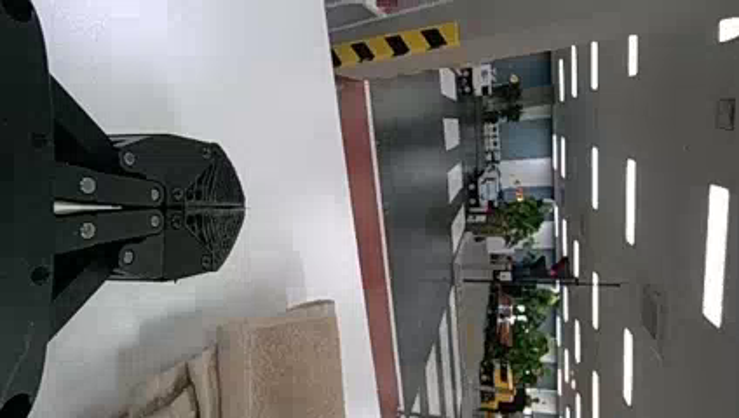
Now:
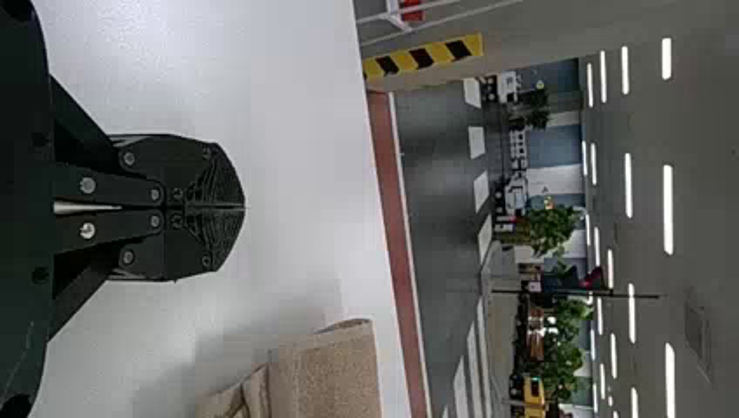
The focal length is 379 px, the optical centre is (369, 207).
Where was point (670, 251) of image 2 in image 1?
[631, 242]
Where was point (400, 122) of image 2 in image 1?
[375, 112]
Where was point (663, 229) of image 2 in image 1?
[625, 220]
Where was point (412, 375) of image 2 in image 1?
[384, 362]
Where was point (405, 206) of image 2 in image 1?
[379, 195]
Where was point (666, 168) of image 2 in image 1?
[630, 162]
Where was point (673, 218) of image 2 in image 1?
[635, 210]
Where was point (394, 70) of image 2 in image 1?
[370, 57]
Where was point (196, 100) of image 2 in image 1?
[138, 59]
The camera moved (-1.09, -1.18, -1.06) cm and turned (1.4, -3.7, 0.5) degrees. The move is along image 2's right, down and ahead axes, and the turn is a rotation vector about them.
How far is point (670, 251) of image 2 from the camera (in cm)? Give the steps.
In image 1: (631, 242)
Lens distortion: small
Corrected for the turn = (631, 242) rotated by (-1.4, 3.7, -0.5) degrees = (670, 251)
Shift in x = 670 − 670 = 0 px, too small to triangulate
Depth ≈ 525.7 cm
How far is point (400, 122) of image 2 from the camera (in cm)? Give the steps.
In image 1: (375, 112)
Lens distortion: small
Corrected for the turn = (375, 112) rotated by (-1.4, 3.7, -0.5) degrees = (399, 121)
Shift in x = 399 − 400 = -1 px, too small to triangulate
Depth ≈ 315.5 cm
